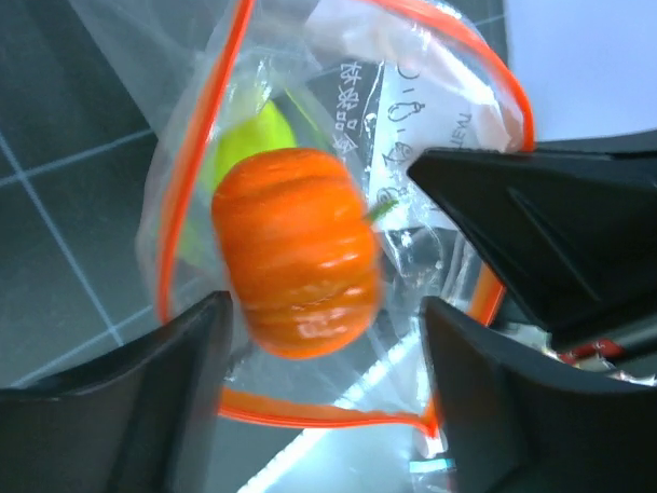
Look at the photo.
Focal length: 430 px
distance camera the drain I can't tell, because I don't see any drain.
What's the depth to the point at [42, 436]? 64 mm, roughly.
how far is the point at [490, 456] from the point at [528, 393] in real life I get 23 mm.
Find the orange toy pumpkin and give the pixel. [297, 251]
